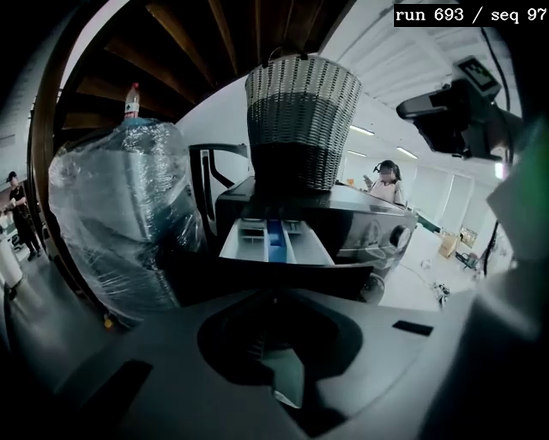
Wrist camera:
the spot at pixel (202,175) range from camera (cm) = 99.6
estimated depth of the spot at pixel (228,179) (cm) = 104.3
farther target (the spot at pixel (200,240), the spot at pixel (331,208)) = spot at pixel (200,240)
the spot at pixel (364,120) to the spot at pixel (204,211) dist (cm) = 418.9
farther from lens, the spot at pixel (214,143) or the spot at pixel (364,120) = spot at pixel (364,120)
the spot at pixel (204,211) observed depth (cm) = 110.0
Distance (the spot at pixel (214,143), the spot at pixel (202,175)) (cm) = 29.2
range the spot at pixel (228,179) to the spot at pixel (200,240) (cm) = 57.7
